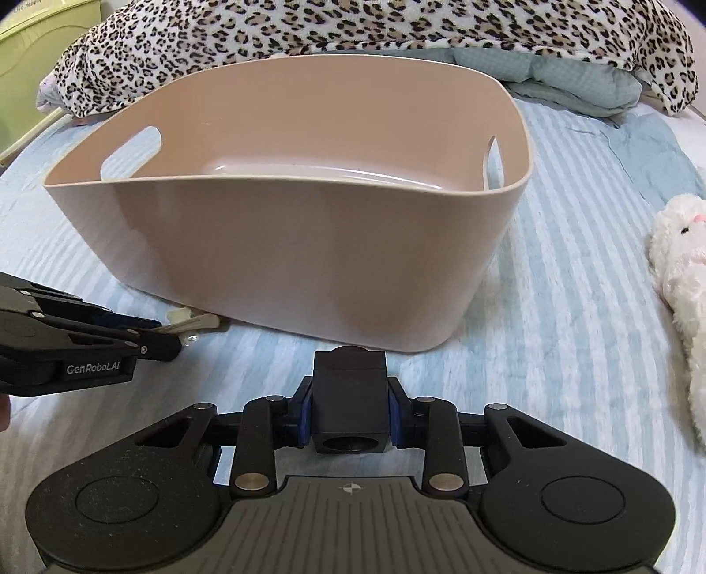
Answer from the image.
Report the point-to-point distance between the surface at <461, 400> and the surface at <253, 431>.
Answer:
4.7 inches
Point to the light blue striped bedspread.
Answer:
<551, 264>
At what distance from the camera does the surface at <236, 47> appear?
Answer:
15.9 inches
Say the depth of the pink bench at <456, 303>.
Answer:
not in this picture
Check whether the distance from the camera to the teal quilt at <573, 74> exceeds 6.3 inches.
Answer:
yes
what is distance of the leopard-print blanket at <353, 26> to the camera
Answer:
14.4 inches
